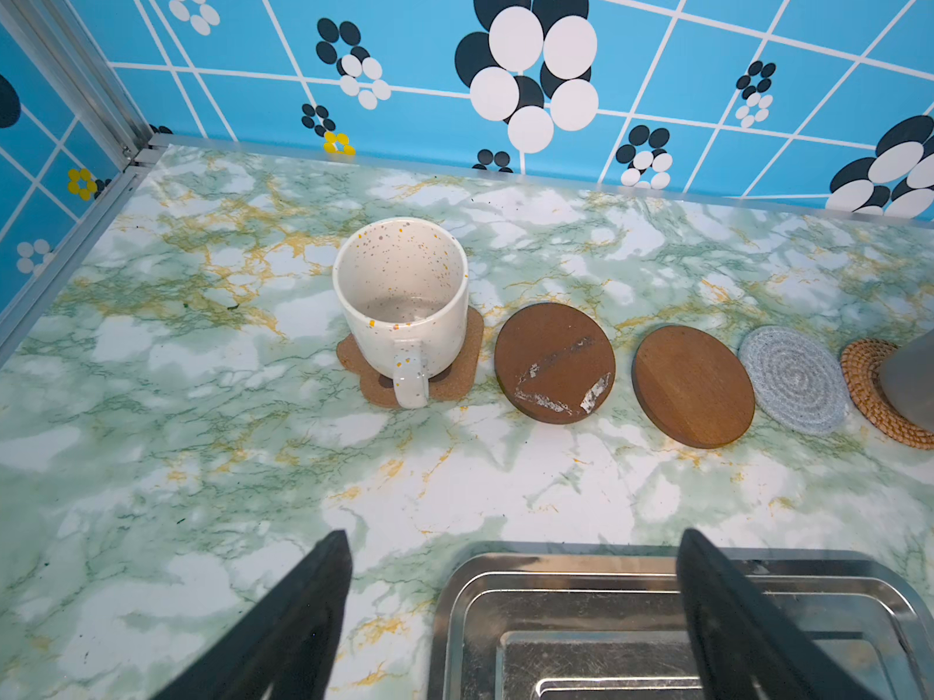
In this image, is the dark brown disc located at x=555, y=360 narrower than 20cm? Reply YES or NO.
YES
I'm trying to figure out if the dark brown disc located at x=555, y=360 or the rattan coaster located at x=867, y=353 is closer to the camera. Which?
the dark brown disc
